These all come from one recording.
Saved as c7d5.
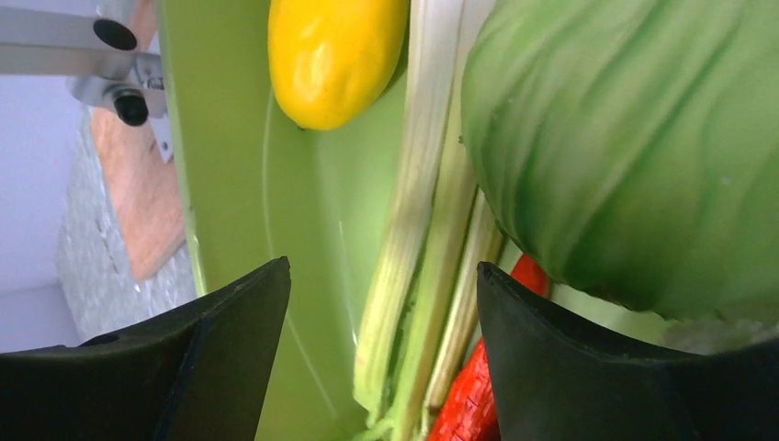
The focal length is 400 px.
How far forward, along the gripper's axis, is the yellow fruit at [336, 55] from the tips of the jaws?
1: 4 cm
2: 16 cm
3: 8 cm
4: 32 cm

3

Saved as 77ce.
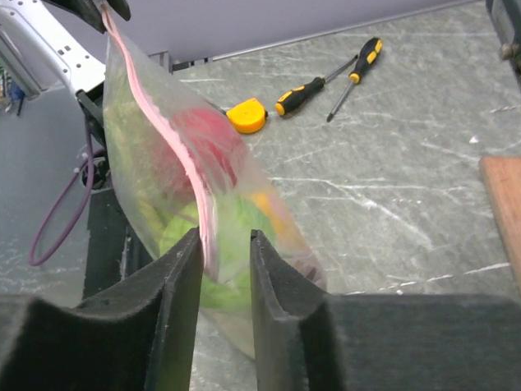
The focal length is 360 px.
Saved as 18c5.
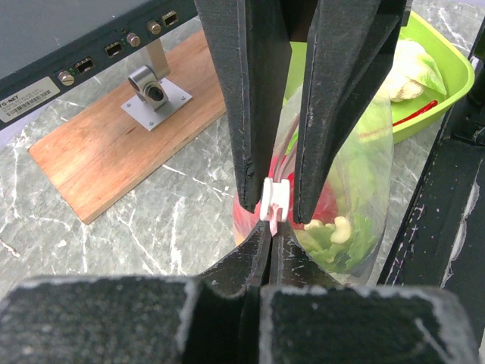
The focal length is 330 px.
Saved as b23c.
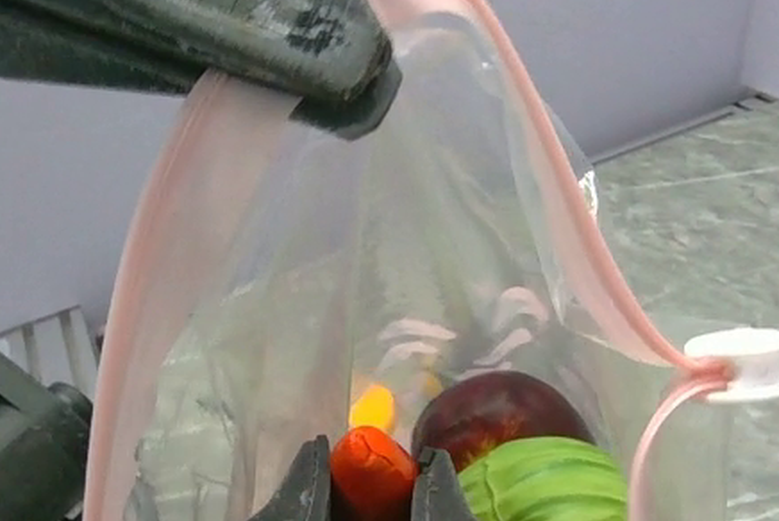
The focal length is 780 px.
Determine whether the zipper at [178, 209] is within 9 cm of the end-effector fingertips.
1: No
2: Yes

2

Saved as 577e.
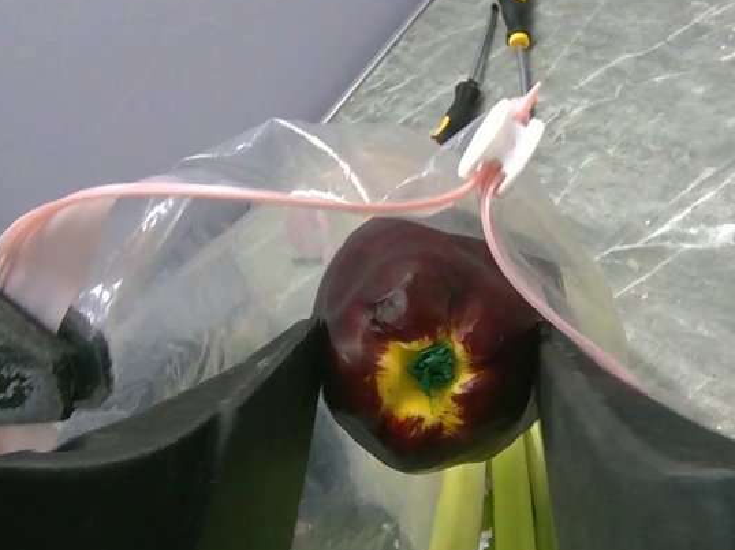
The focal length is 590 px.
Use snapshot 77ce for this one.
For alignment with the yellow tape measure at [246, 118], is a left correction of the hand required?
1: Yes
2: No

2

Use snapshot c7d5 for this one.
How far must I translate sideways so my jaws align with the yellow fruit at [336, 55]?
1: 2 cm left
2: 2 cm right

1

